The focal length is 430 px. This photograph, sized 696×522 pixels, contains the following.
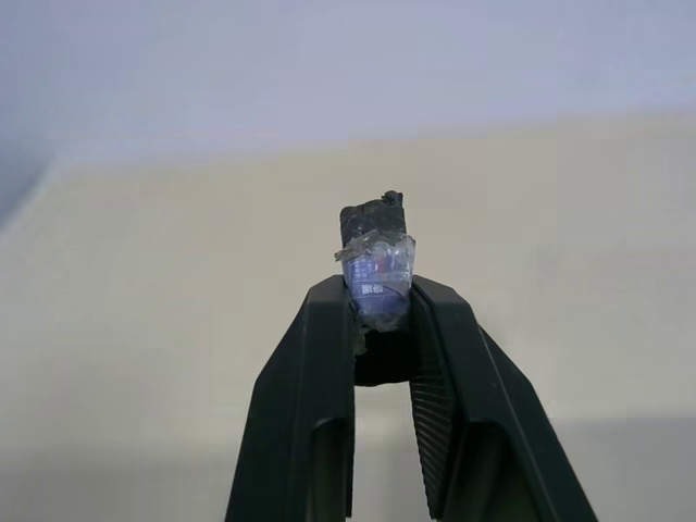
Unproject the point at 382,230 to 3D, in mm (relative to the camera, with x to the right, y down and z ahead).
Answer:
(7, -7, 93)

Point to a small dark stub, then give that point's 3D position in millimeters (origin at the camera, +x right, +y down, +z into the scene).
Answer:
[374, 224], at (6, -8, 94)

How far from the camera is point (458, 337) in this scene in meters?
0.070

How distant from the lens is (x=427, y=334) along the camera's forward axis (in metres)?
0.074

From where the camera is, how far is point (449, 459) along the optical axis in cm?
6.4

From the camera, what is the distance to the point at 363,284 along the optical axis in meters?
0.088

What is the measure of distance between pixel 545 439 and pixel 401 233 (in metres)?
0.048

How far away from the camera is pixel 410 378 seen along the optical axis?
0.086 metres

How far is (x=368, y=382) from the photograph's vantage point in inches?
3.41

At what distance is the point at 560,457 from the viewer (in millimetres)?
59

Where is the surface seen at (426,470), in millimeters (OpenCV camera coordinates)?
(14, 36, 74)

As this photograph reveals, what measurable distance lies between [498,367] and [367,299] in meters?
0.030

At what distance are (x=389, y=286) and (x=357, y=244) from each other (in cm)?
1.1

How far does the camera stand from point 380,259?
0.088 meters
